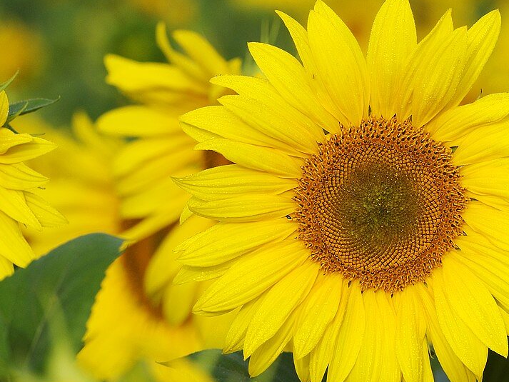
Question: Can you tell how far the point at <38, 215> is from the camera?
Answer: 63.6 cm

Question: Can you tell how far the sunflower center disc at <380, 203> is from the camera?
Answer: 67.2 cm

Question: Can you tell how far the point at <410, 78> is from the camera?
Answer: 62.9 cm

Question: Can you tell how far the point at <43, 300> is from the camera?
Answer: 62.0 cm

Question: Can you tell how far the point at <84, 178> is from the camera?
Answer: 80.8 cm

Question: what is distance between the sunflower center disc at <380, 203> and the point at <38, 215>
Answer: 14.7 cm

